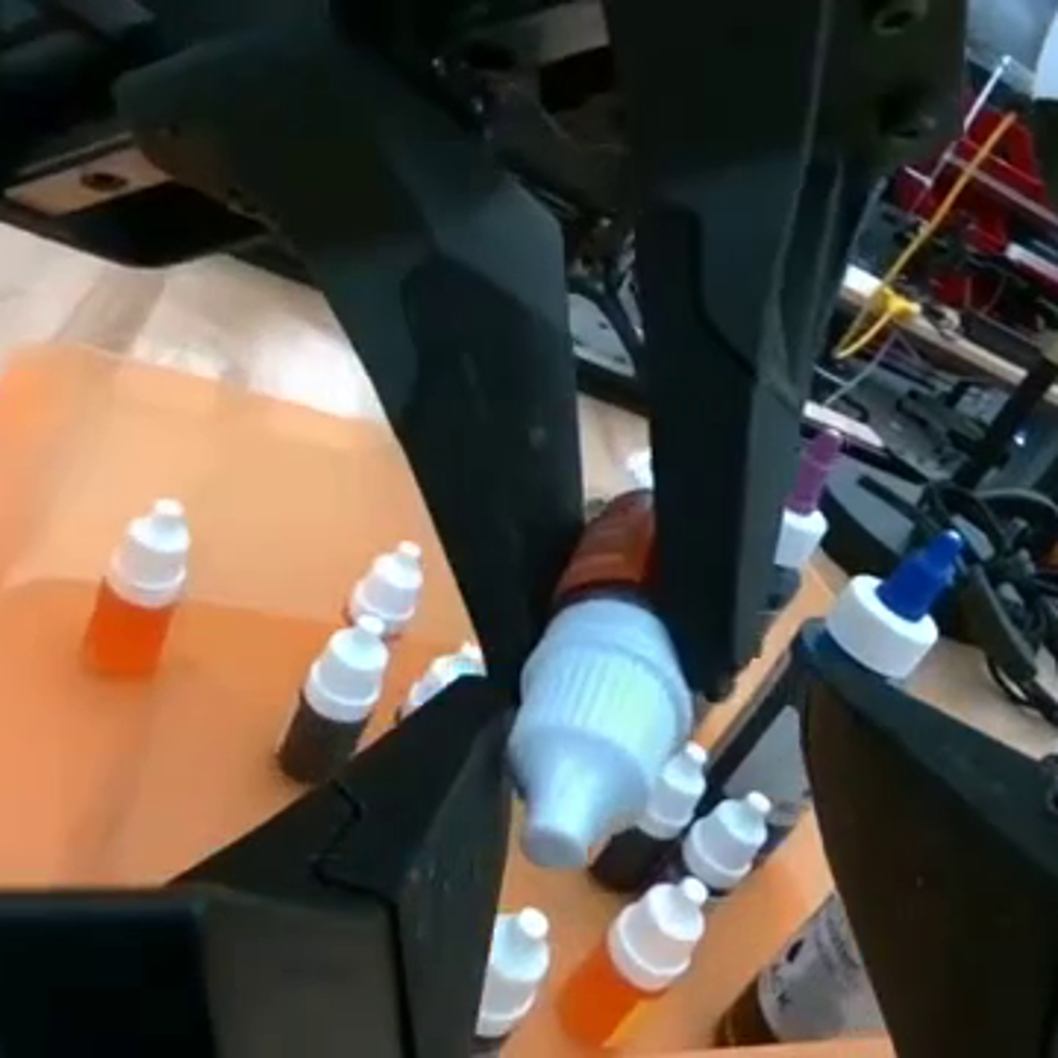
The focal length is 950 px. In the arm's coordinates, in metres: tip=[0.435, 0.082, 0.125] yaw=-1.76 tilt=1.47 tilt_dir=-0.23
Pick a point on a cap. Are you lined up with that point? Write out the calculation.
Cap: at (595, 706)
Where the gripper would land, going straight down: (660, 697)
Offset right in the image ≈ -0.011 m
Offset up in the image ≈ -0.015 m
Image right, in the arm's axes = (cos(yaw), sin(yaw)) = (cos(-1.76), sin(-1.76)) = (-0.188, -0.982)
Image up, in the arm's axes = (-sin(yaw), cos(yaw)) = (0.982, -0.188)
Move = offset right · image right + offset up · image up = -0.011 · (-0.188, -0.982) + (-0.015) · (0.982, -0.188) = (-0.013, 0.014) m
New position = tip + move = (0.435, 0.082) + (-0.013, 0.014) = (0.422, 0.096) m
Length of the move = √((-0.013)² + 0.014²) = 0.019 m
Lined up (within 0.02 m)? 0.019 < 0.02, so yes
